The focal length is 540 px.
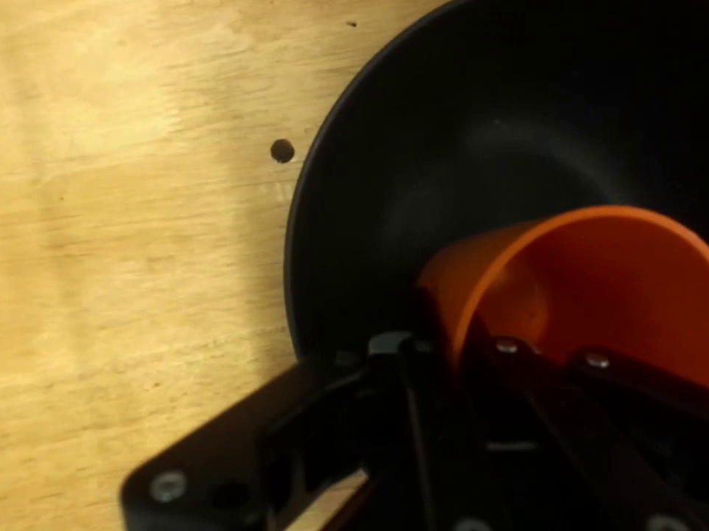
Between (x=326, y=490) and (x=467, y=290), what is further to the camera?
(x=467, y=290)

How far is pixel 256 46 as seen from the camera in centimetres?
22.6

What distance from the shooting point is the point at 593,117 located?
0.207m

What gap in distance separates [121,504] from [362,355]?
0.197ft

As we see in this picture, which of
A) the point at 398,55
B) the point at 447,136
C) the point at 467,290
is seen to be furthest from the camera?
the point at 447,136

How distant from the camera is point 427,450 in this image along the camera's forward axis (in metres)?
0.086

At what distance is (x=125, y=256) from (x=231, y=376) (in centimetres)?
6.9

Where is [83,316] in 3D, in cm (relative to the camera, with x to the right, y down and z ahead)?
(-11.6, 2.2, 23.0)

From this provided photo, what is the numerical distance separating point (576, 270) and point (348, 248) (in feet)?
0.274

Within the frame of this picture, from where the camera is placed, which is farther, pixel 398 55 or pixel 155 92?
pixel 155 92

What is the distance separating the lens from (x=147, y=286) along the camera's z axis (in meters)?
0.229

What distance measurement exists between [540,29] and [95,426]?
23.3 centimetres

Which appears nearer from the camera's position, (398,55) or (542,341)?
(398,55)

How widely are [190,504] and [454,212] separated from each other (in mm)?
168

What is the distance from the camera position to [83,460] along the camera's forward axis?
0.233m

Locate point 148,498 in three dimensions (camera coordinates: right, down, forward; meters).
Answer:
(-0.031, 0.035, 0.081)

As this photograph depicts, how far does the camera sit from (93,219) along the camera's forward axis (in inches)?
8.96

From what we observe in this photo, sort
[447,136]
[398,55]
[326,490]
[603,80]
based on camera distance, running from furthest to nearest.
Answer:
[447,136], [603,80], [398,55], [326,490]

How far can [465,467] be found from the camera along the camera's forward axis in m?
0.081

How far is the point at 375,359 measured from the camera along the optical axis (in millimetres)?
129

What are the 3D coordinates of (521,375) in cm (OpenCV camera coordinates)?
(3.5, 2.3, 11.6)

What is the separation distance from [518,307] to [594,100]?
0.083m

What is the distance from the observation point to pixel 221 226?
0.750 ft
